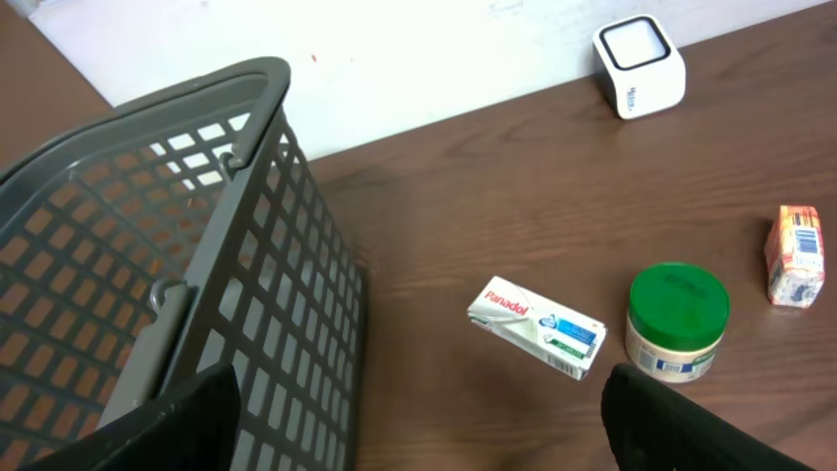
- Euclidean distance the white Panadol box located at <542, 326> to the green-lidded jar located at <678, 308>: 12 cm
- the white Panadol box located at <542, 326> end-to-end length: 12 cm
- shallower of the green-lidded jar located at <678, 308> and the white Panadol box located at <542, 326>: the green-lidded jar
